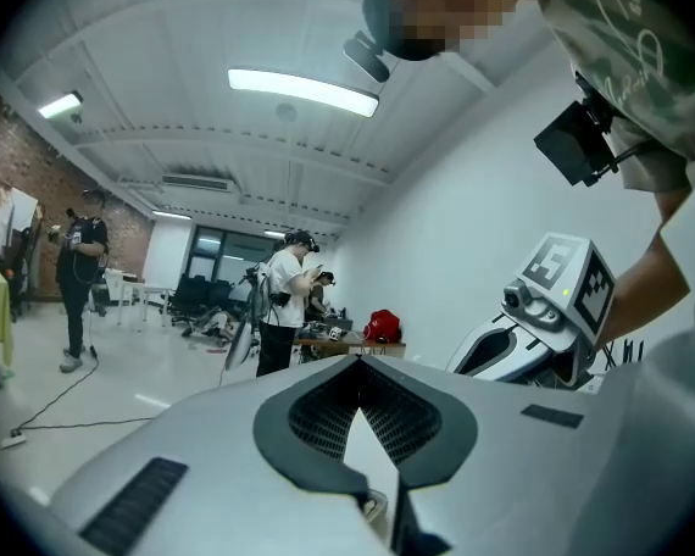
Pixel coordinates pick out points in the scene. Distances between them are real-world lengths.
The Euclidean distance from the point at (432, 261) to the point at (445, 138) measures 4.0 ft.
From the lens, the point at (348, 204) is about 11.1 ft away.
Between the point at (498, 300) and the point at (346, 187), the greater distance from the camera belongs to the point at (346, 187).
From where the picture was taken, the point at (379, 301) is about 7.4 ft away.
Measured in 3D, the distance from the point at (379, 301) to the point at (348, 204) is 6.9 ft.
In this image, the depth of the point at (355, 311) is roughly 9.7 ft.
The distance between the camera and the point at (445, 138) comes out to 4.4 ft.
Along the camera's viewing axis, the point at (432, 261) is 4.8 ft out.
